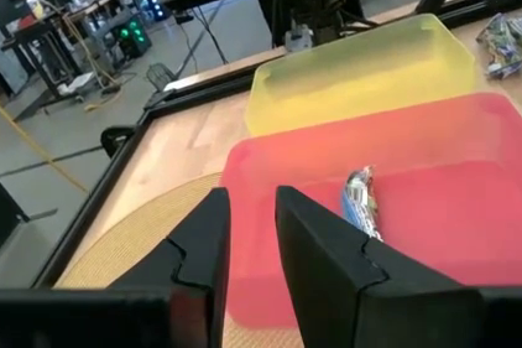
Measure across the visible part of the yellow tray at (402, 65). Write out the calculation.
Real size ≈ 26.9 cm
Edge pixels: (250, 94), (466, 50)
Apparent size = √((466 − 250)² + (94 − 50)²) = 220 px
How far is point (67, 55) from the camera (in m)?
4.932
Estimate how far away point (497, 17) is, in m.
0.544
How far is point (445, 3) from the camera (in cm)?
68.0
